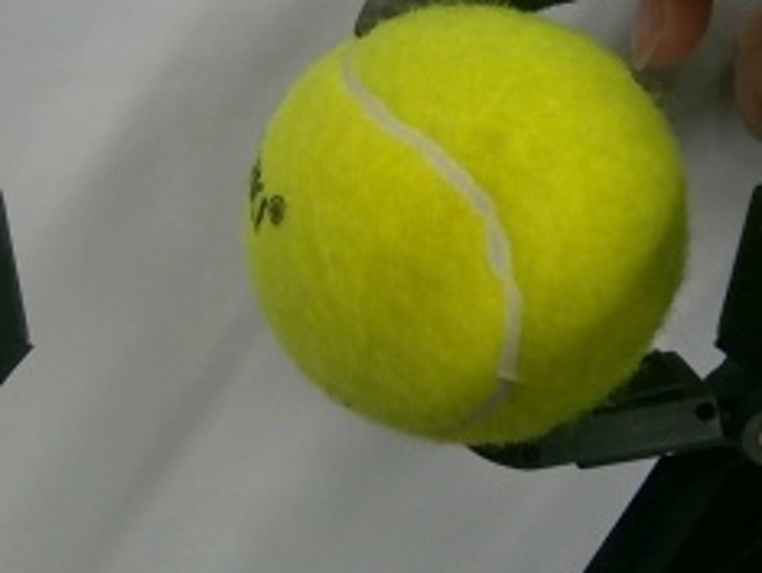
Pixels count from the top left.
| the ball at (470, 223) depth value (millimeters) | 84 |
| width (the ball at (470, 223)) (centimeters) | 6.0 |
